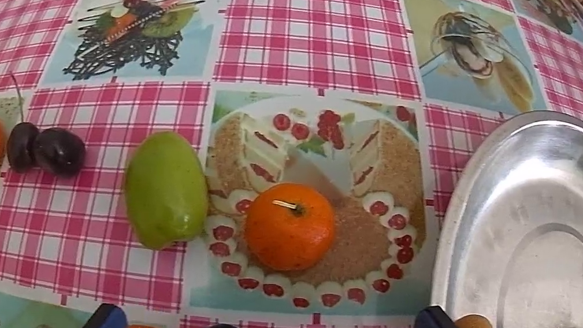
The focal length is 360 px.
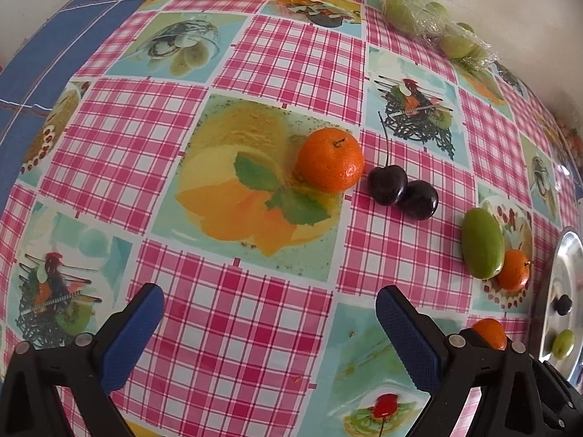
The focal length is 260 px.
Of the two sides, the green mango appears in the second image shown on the right.
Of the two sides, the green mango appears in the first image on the left.
